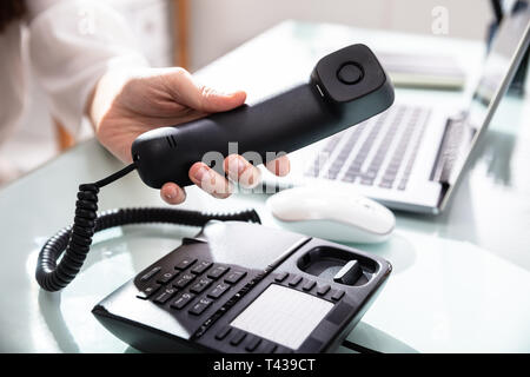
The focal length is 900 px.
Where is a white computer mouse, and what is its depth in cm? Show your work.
Position in the image: (332, 215)
Opposite edges: (266, 203), (393, 225)
Span in the image = sqrt((393 - 266)**2 + (225 - 203)**2) = 129 px
Actual span ~ 10.2 cm
Distance from the camera = focal length * actual span / span in the image = 900 * 10.2 / 129 = 71.2 cm
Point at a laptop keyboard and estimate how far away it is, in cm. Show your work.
Position in the image: (375, 150)
Opposite edges: (309, 176), (428, 120)
Span in the image = sqrt((428 - 309)**2 + (176 - 120)**2) = 132 px
Actual span ~ 12.4 cm
Distance from the camera = focal length * actual span / span in the image = 900 * 12.4 / 132 = 84.5 cm
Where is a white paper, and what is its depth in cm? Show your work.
Position in the image: (283, 316)
Opposite edges: (231, 323), (329, 311)
Span in the image = sqrt((329 - 231)**2 + (323 - 311)**2) = 99 px
Actual span ~ 6.3 cm
Distance from the camera = focal length * actual span / span in the image = 900 * 6.3 / 99 = 57.3 cm
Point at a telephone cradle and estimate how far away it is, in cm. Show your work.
Position in the image: (246, 293)
Opposite edges: (93, 310), (385, 279)
Span in the image = sqrt((385 - 93)**2 + (310 - 279)**2) = 294 px
Actual span ~ 19.3 cm
Distance from the camera = focal length * actual span / span in the image = 900 * 19.3 / 294 = 59.1 cm
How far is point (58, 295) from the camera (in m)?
0.644
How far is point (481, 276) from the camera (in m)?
0.679
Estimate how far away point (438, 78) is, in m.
1.120
